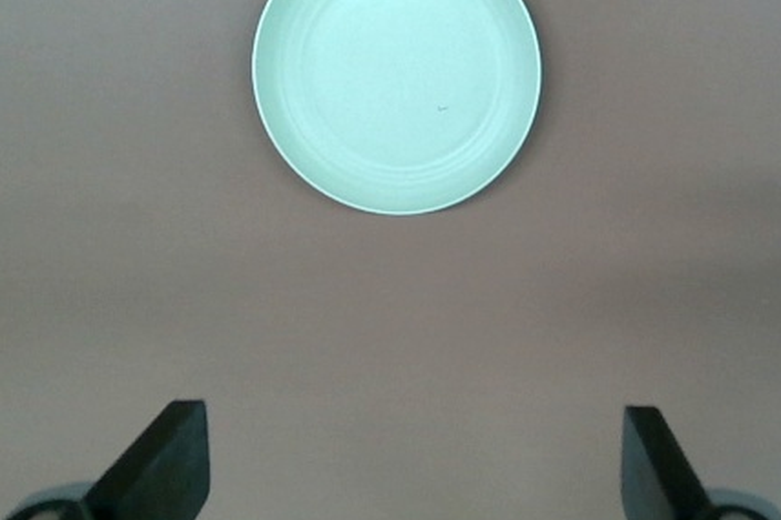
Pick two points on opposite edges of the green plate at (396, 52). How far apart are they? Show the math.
Real size ≈ 22.7 cm
Edges: (252, 70), (541, 70)
Size in pixels = 541 - 252 = 289 px
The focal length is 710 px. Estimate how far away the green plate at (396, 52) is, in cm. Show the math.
Distance from the camera = focal length * real size / size in pixels = 710 * 22.7 / 289 = 55.8 cm
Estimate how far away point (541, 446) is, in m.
0.63
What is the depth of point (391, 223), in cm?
60.1
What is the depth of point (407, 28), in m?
0.56
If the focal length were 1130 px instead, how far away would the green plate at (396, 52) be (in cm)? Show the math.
Distance from the camera = focal length * real size / size in pixels = 1130 * 22.7 / 289 = 88.8 cm
